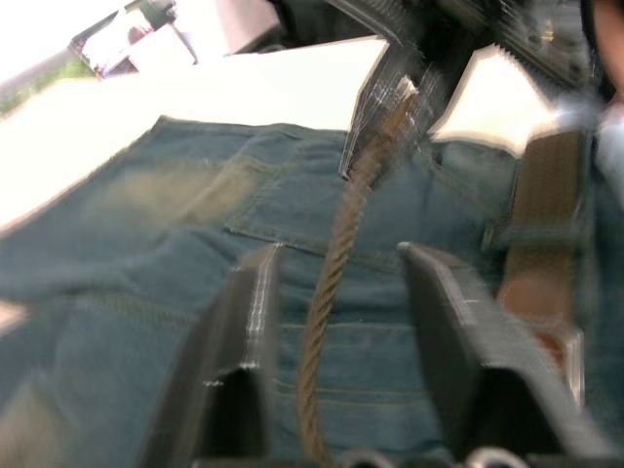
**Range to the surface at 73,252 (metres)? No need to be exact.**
0.31

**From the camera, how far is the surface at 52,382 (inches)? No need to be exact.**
9

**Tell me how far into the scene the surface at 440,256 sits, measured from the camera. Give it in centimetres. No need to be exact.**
9

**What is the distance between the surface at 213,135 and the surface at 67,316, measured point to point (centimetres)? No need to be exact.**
24

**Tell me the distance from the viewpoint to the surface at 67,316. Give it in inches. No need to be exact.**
10

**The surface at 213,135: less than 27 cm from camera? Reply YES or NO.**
NO

